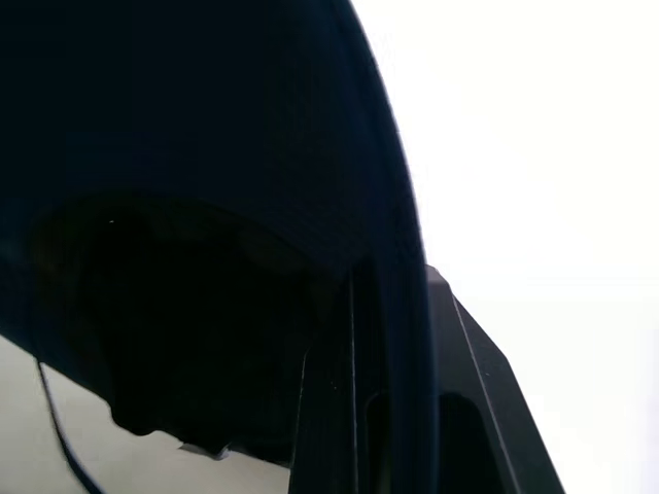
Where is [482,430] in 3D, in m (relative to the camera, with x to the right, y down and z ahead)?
(0.024, 0.028, 0.062)

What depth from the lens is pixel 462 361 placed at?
0.222ft

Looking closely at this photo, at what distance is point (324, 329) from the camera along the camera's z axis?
0.07 meters

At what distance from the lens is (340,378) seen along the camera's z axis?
6.5 cm

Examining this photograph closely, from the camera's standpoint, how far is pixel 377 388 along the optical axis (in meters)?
0.07

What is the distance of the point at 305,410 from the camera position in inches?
2.53

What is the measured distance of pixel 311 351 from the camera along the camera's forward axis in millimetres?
71

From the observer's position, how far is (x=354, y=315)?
0.240 feet

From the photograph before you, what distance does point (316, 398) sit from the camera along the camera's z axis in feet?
0.21

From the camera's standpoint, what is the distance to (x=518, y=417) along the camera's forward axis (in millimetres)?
63
